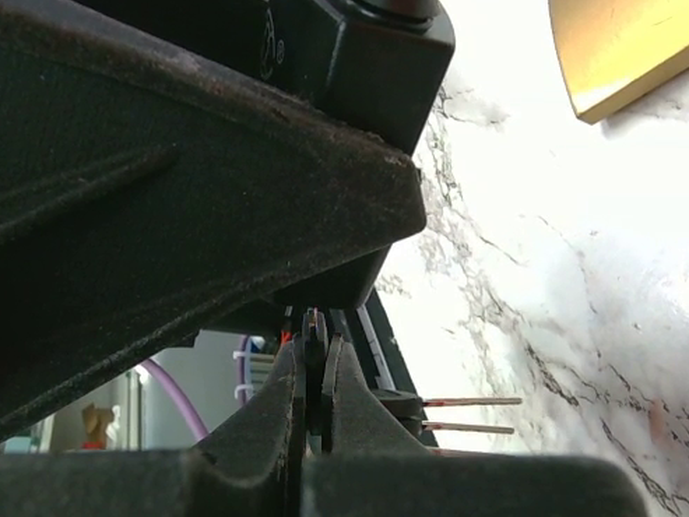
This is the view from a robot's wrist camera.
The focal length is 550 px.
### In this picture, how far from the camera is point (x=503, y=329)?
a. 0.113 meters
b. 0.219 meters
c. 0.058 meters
b

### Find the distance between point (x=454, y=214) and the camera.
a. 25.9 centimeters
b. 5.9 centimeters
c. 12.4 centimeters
a

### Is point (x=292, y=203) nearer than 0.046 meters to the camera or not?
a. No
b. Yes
a

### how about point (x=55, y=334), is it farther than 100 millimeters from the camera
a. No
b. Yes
a

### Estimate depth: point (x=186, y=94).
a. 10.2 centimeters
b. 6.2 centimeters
b

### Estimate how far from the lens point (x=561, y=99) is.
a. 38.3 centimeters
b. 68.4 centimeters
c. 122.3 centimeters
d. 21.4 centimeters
d

